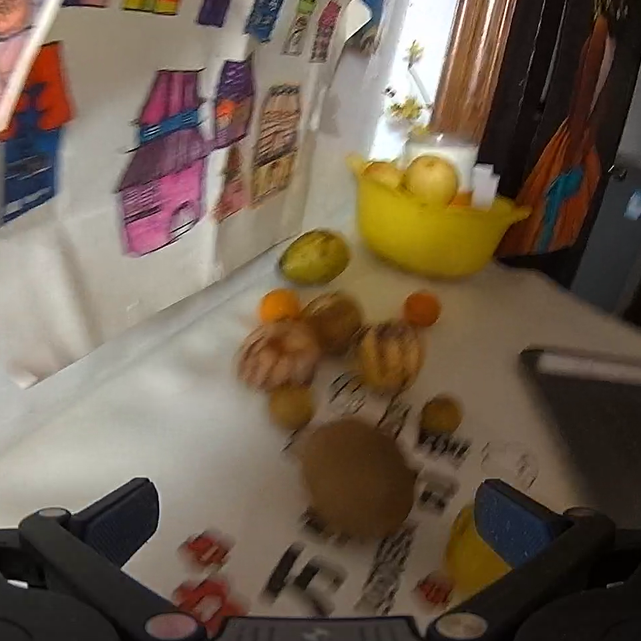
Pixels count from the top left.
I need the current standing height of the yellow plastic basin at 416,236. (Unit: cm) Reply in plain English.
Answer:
In this pose, the height of the yellow plastic basin at 416,236 is 9.2cm.
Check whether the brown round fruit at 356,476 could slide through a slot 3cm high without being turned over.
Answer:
no
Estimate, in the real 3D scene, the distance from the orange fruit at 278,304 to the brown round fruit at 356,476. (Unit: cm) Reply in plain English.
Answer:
The estimated distance from the brown round fruit at 356,476 to the orange fruit at 278,304 is 18.7cm.
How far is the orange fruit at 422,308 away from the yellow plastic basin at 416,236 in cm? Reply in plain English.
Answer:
Straight-line distance, the orange fruit at 422,308 to the yellow plastic basin at 416,236: 10.7cm.
